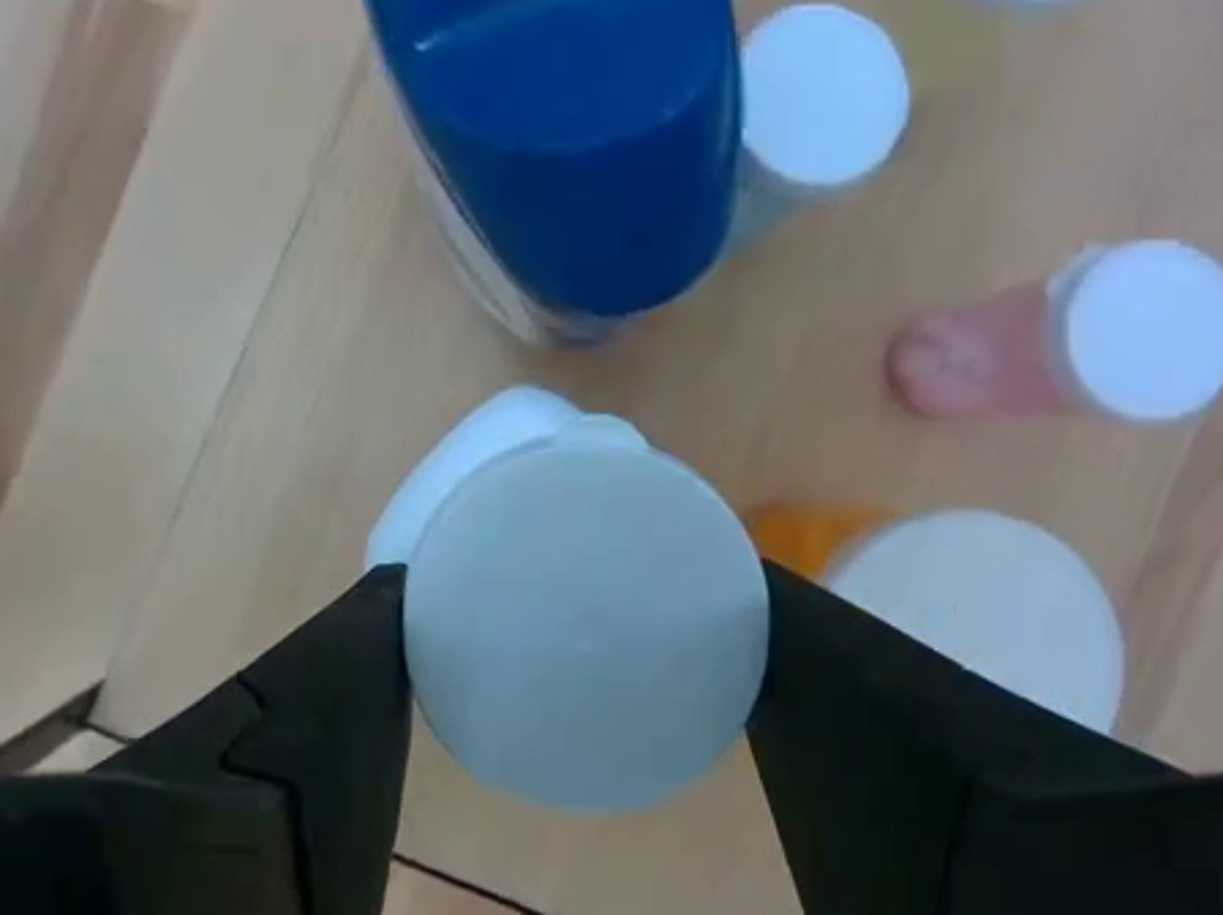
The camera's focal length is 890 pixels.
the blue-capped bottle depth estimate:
3.9 inches
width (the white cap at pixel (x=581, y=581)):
1.6 inches
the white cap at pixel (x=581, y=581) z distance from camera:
3.7 inches
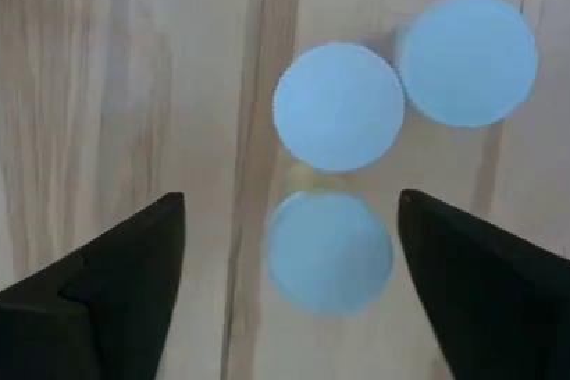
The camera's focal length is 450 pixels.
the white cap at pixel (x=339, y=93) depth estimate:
3.5 inches
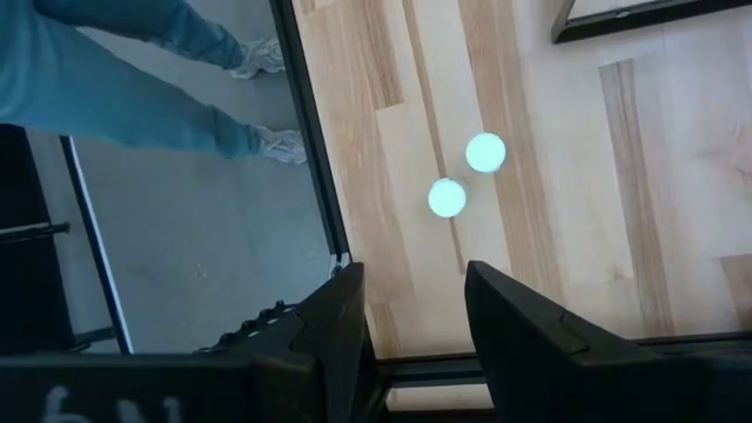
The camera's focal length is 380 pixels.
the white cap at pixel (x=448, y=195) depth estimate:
10.6 inches
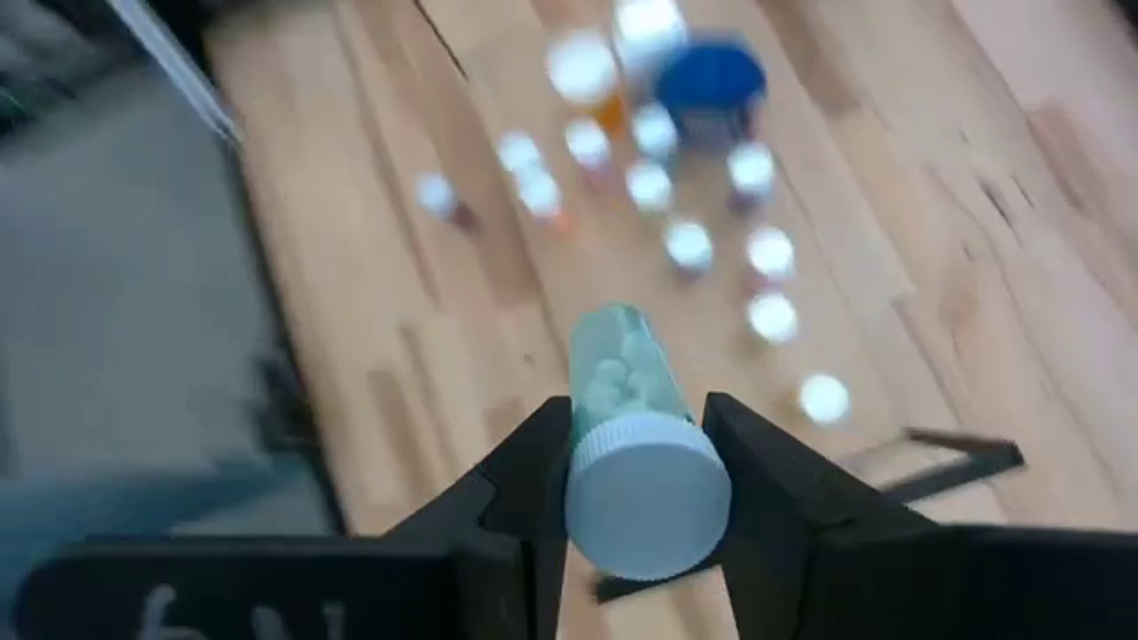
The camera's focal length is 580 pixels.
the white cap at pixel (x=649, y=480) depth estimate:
3.4 inches
